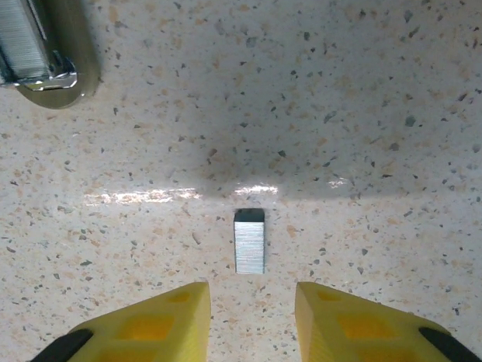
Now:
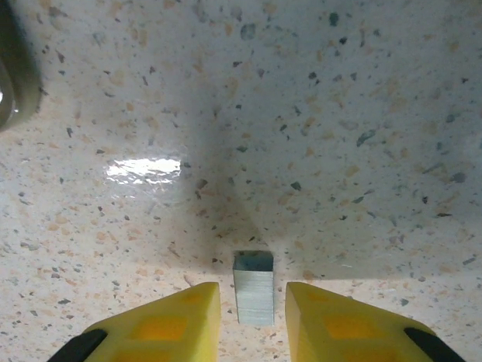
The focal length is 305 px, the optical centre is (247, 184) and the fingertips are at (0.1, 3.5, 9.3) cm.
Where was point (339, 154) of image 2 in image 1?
[312, 129]
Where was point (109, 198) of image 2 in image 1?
[138, 165]
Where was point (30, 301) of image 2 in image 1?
[55, 264]
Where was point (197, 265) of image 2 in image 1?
[204, 223]
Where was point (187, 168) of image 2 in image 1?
[202, 139]
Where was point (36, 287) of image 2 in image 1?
[63, 250]
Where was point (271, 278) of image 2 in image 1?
[262, 233]
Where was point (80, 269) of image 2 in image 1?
[105, 230]
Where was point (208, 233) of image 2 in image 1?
[214, 194]
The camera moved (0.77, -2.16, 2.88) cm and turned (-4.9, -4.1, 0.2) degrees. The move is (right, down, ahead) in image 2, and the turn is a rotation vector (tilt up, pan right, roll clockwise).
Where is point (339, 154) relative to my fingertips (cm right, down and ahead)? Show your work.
Same point in image 1: (312, 129)
Lens distortion: small
Without the rotation = (312, 129) rotated by (4.9, 4.1, -0.2) degrees = (337, 100)
Shift in y = 100 - 154 = -54 px
Pixels from centre = 100 - 184 = -84 px
Depth = (focal length * move down - pixels from centre * move ahead) / shift = (305 * (-2.16) - (-84) * 2.88) / (-54) = (-658.8 - (-241.92)) / (-54) = -416.88 / (-54) = 7.7 cm
Right of the camera = (x - centre x) * depth / focal length = (339 - 247) * 7.7 / 305 = 2.3 cm
Down from the camera = (y - centre y) * depth / focal length = (154 - 184) * 7.7 / 305 = -0.8 cm
From the fingertips = (right, down, depth) - fingertips = (2.3, -0.8, 7.7) - (0.1, 3.5, 9.3) = (2.2, -4.3, -1.6) cm
Between the fingers? no
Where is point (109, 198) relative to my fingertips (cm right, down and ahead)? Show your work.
Same point in image 1: (138, 165)
Lens distortion: small
Without the rotation = (138, 165) rotated by (4.9, 4.1, -0.2) degrees = (161, 140)
Shift in y = 140 - 198 = -58 px
Pixels from centre = 140 - 184 = -44 px
Depth = (focal length * move down - pixels from centre * move ahead) / shift = (305 * (-2.16) - (-44) * 2.88) / (-58) = (-658.8 - (-126.72)) / (-58) = -532.08 / (-58) = 9.2 cm
Right of the camera = (x - centre x) * depth / focal length = (109 - 247) * 9.2 / 305 = -4.2 cm
Down from the camera = (y - centre y) * depth / focal length = (198 - 184) * 9.2 / 305 = 0.4 cm
From the fingertips = (right, down, depth) - fingertips = (-4.2, 0.4, 9.2) - (0.1, 3.5, 9.3) = (-4.3, -3.1, -0.1) cm
Between the fingers? no
